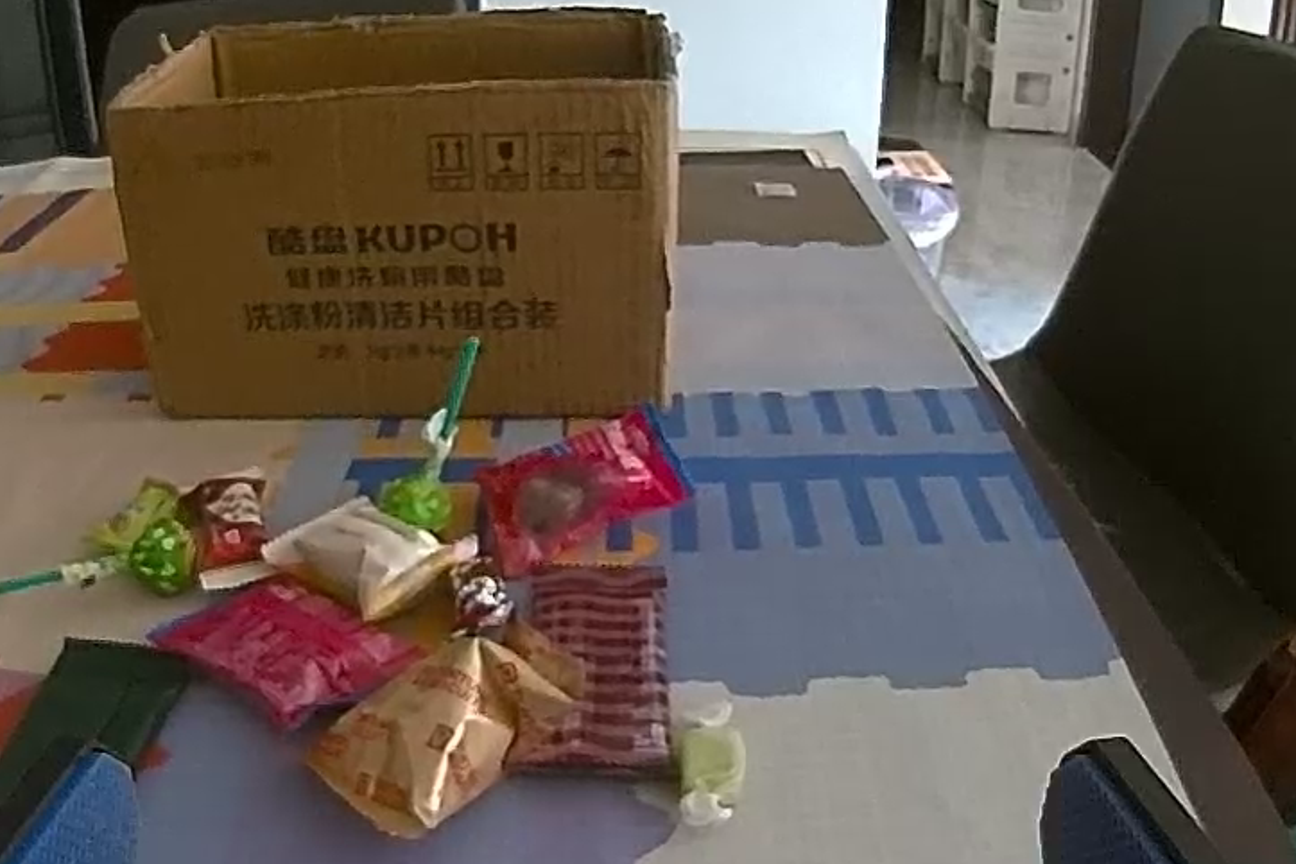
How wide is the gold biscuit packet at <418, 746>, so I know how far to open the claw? About 3.9 centimetres
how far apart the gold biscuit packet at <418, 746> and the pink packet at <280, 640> About 8.2 centimetres
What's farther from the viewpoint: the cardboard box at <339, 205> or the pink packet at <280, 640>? The cardboard box
